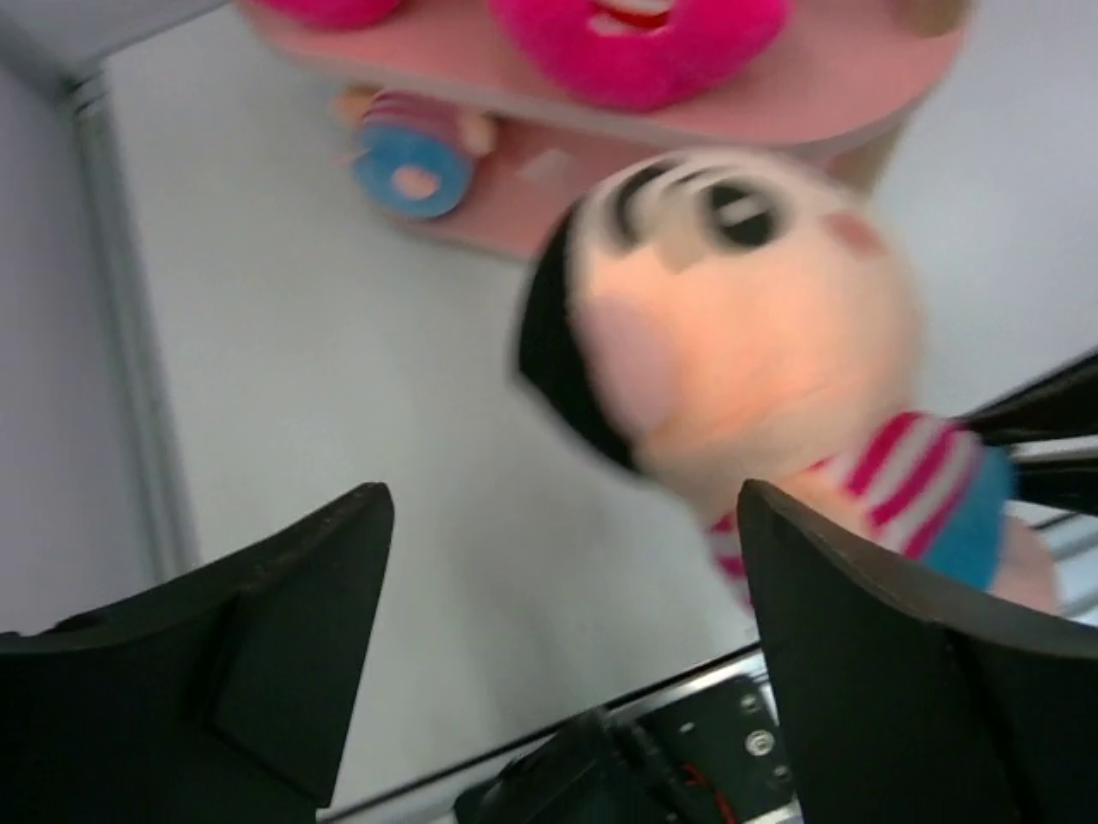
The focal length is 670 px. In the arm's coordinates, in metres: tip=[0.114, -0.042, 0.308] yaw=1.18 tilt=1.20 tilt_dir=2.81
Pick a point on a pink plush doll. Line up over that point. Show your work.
Pink plush doll: pixel (723, 333)
Spot straight below the gripper: (640, 589)
Offset right in the picture ~ 0.037 m
Offset up in the picture ~ 0.034 m
Picture right, in the arm's axes = (cos(yaw), sin(yaw)) = (cos(1.18), sin(1.18)) = (0.381, 0.925)
Picture up, in the arm's axes = (-sin(yaw), cos(yaw)) = (-0.925, 0.381)
Move = offset right * picture right + offset up * picture up = 0.037 * (0.381, 0.925) + 0.034 * (-0.925, 0.381) = (-0.017, 0.047) m
Target = tip + move = (0.114, -0.042) + (-0.017, 0.047) = (0.097, 0.005) m
Distance to move = sqrt((-0.017)**2 + 0.047**2) = 0.050 m
Already lined up (within 0.02 m)? 0.050 >= 0.02, so no
